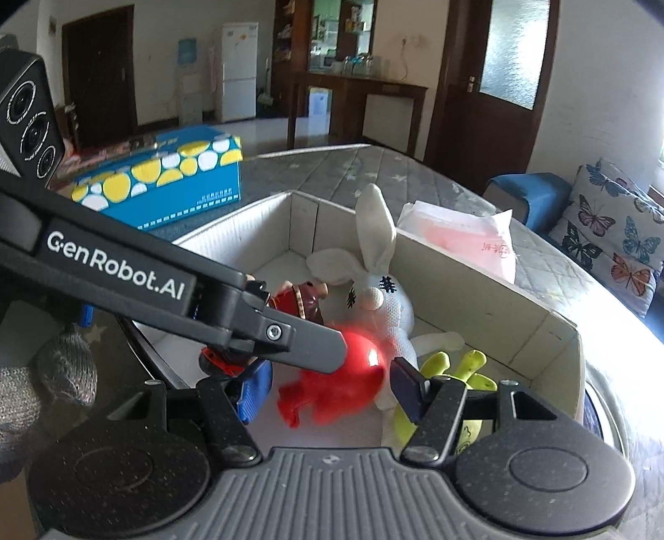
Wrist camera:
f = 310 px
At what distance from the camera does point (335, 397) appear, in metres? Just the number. 0.137
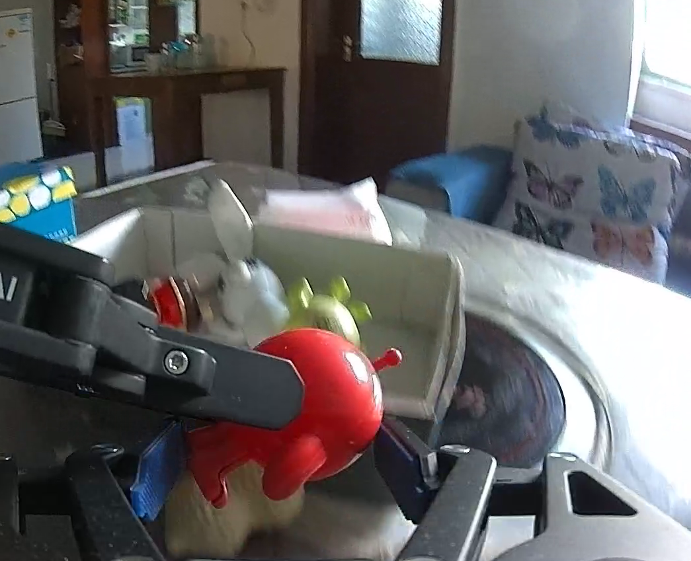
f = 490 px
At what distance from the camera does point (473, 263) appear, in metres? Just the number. 0.519
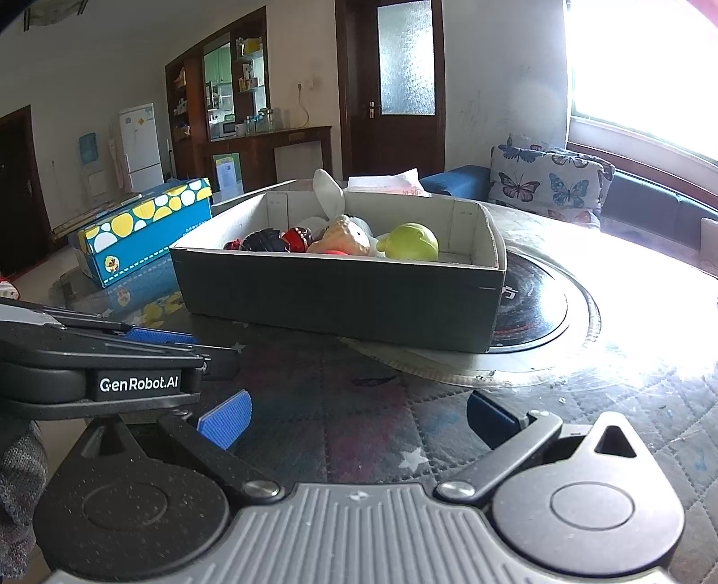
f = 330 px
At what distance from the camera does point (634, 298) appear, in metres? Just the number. 0.293
